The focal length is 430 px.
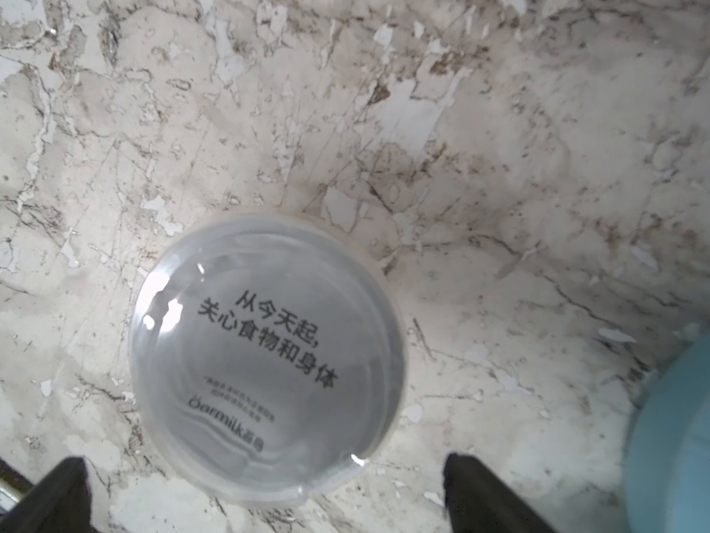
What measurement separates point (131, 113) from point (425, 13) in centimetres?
10.8

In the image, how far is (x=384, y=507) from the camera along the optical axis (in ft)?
0.609

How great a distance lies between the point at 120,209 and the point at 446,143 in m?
0.122

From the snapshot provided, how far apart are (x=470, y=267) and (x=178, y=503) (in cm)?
15.4

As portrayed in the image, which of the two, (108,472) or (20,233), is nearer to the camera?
(20,233)

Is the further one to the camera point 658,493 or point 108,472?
point 108,472

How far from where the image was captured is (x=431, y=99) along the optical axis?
0.496ft

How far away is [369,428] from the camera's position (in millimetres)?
100

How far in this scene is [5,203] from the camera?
5.89 inches

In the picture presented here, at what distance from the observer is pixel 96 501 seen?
183 mm

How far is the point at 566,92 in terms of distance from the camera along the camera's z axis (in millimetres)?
153

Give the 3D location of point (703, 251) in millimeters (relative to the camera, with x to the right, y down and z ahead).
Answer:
(108, -5, 168)

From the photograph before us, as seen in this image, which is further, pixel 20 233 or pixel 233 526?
pixel 233 526

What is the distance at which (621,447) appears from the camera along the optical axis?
0.183 m

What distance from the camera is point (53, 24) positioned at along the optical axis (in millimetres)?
136

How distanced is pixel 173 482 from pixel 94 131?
143 mm

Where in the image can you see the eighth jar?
(266,359)

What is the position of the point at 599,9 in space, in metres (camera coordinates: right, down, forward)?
(0.072, -0.074, 0.148)
